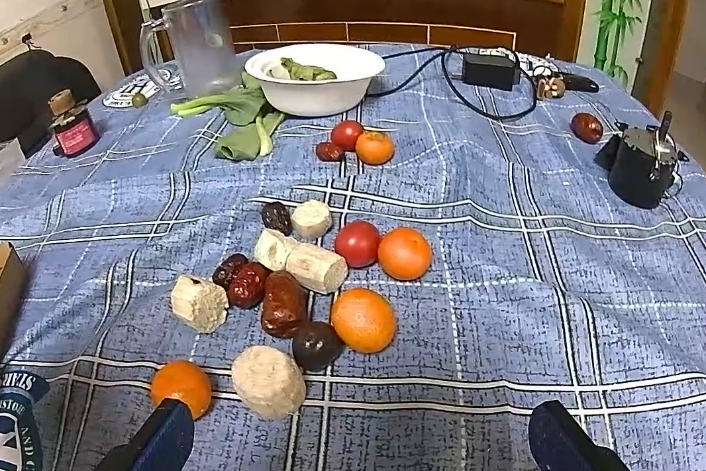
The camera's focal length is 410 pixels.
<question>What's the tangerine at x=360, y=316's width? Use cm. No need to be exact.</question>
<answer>Around 4 cm across.</answer>
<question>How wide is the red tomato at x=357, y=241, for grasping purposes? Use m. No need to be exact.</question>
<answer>Around 0.03 m, I'd say.</answer>
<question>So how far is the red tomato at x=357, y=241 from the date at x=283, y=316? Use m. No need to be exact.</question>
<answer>It's about 0.07 m.</answer>
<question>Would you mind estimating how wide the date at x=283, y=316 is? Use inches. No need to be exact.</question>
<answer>I'd put it at 1 in.</answer>
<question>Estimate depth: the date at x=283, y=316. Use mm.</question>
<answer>Estimated at 222 mm.</answer>
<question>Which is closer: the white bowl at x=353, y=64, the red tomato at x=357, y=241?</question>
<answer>It looks like the red tomato is nearer.</answer>
